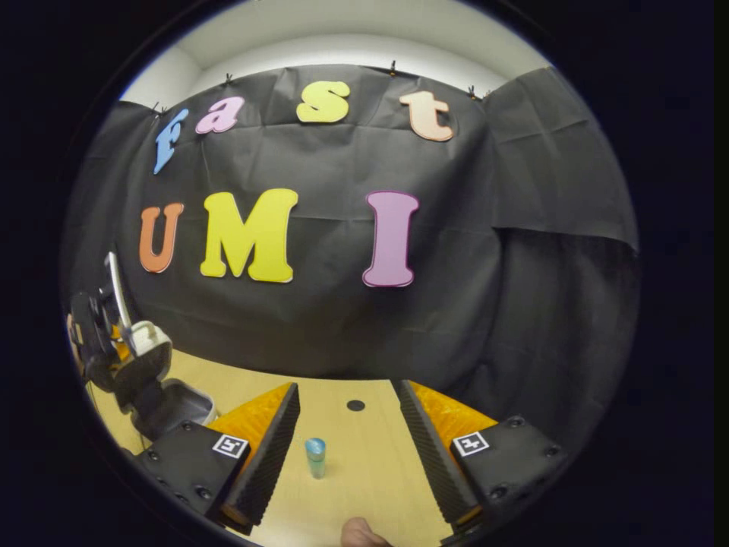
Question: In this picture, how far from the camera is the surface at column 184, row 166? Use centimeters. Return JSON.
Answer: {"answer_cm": 66.4}

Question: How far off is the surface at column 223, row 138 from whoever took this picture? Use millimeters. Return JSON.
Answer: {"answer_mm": 669}

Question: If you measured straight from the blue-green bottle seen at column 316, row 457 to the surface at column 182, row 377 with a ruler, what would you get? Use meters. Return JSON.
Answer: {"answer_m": 0.604}

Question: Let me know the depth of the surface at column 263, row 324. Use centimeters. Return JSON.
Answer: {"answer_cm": 74.0}

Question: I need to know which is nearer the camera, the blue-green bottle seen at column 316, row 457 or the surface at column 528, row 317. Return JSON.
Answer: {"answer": "blue-green bottle seen at column 316, row 457"}

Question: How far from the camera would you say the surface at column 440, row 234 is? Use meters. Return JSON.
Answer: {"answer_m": 0.799}

